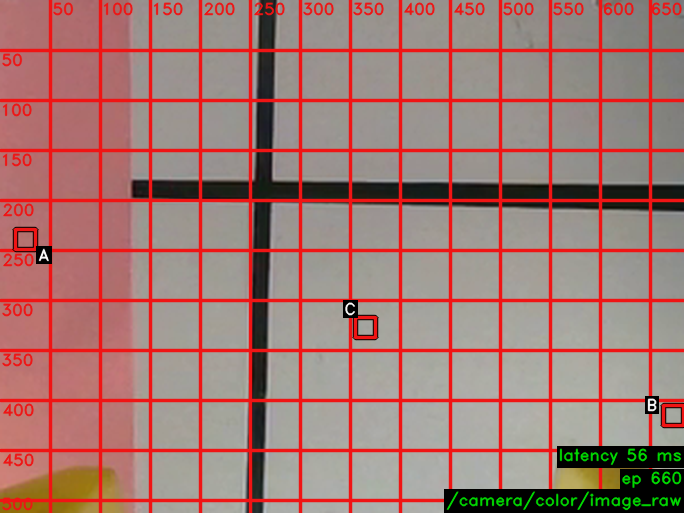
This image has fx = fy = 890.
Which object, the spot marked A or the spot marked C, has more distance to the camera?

the spot marked A

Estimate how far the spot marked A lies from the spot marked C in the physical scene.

8.6 cm

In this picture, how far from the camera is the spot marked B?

13.9 cm

